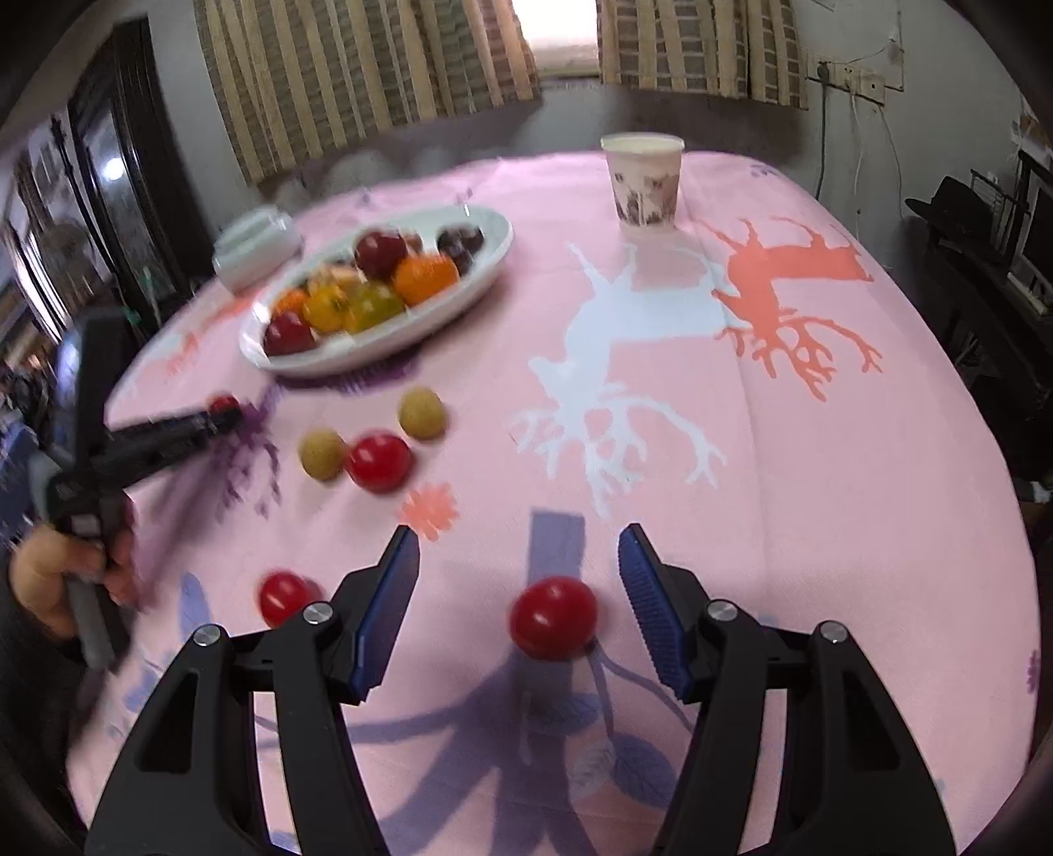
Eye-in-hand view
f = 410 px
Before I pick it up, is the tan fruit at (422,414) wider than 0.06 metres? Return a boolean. False
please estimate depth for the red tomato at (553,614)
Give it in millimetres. Roughly 123 millimetres
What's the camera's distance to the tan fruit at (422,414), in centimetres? Roughly 20.4 centimetres
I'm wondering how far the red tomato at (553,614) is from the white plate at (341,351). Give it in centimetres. Roughly 19.1 centimetres
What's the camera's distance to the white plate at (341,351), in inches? Roughly 8.9 inches
